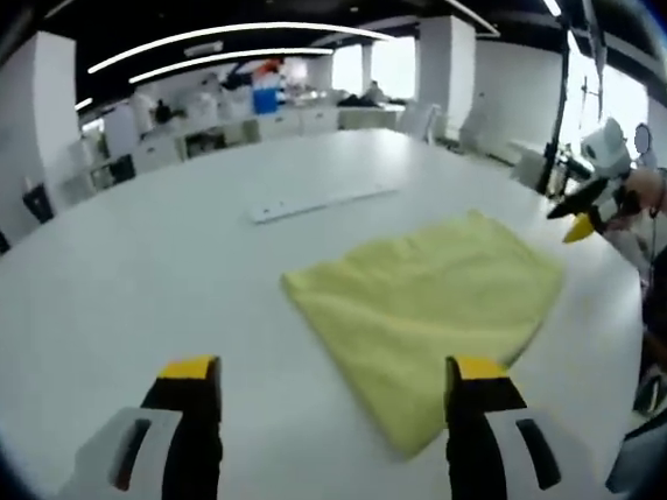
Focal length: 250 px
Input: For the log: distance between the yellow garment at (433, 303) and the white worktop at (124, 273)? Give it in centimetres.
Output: About 40.6 cm.
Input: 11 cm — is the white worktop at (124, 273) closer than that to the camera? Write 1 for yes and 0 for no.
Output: 0
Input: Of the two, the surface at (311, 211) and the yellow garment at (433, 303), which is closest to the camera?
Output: The yellow garment at (433, 303).
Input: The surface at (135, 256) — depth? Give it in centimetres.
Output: About 29.4 cm.
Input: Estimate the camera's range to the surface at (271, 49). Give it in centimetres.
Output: About 446.6 cm.
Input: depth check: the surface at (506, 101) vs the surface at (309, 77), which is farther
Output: The surface at (309, 77).
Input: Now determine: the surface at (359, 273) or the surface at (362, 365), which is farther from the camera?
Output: The surface at (359, 273).
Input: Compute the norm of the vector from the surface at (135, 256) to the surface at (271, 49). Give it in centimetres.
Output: About 659.8 cm.
